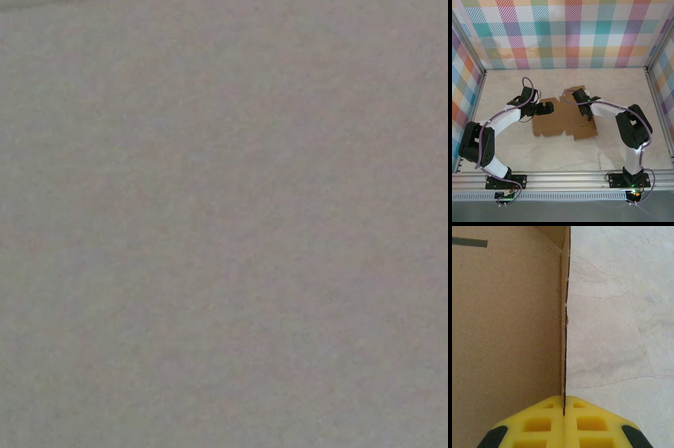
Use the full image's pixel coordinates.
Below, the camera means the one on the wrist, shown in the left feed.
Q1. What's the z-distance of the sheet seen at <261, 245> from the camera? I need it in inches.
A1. 7.2 inches

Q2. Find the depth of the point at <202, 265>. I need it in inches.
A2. 7.0 inches

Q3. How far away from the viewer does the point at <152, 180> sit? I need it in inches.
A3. 6.9 inches

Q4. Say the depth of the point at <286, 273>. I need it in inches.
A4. 7.2 inches

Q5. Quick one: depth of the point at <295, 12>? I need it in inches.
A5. 7.4 inches

